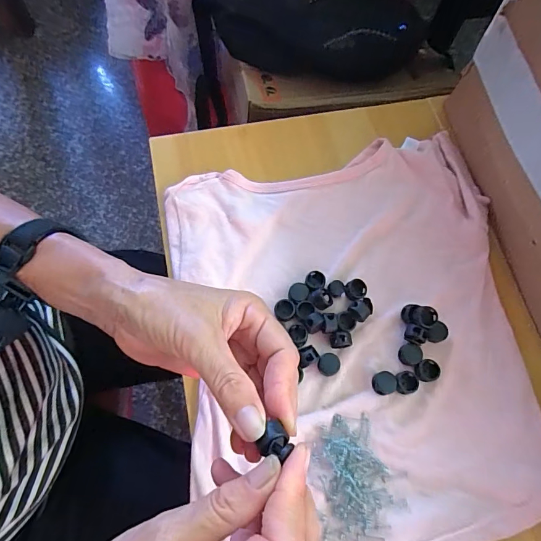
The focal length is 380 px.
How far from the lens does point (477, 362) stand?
1.014 feet

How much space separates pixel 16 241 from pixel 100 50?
106.7cm

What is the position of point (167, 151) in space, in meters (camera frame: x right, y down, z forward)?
(-0.103, -0.118, 0.380)

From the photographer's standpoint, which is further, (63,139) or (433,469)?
(63,139)

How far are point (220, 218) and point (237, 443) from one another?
192 mm

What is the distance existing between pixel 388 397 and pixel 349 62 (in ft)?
1.299

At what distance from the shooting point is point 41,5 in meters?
1.107

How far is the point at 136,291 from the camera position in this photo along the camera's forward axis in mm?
228

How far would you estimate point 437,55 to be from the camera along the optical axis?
51.1cm

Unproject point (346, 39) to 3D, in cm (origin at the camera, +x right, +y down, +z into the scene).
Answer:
(9.0, -27.1, 45.0)

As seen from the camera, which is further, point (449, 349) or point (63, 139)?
point (63, 139)

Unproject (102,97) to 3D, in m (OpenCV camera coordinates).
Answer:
(-0.451, -0.465, 1.029)

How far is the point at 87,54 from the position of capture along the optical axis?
1085mm

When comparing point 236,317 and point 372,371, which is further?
point 372,371

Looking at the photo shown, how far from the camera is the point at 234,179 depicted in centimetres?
35.5

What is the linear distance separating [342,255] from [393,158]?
116 mm

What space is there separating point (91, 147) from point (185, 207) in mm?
787

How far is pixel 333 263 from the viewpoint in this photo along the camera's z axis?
13.25 inches

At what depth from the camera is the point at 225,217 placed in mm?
343

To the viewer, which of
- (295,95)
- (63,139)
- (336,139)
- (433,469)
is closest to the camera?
(433,469)

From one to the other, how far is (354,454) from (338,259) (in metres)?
0.156

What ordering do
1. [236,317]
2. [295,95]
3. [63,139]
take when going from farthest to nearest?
1. [63,139]
2. [295,95]
3. [236,317]

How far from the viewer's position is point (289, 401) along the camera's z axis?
0.666 feet
